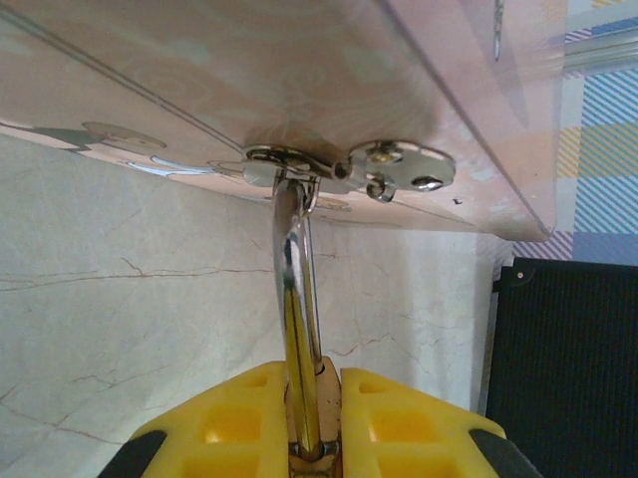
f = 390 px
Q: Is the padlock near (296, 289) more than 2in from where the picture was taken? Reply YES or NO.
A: YES
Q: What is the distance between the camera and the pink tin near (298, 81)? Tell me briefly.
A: About 1.7in from the camera.
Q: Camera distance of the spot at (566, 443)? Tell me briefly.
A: Somewhere near 15.6in.
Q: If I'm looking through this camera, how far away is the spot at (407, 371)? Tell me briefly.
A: Approximately 10.5in.
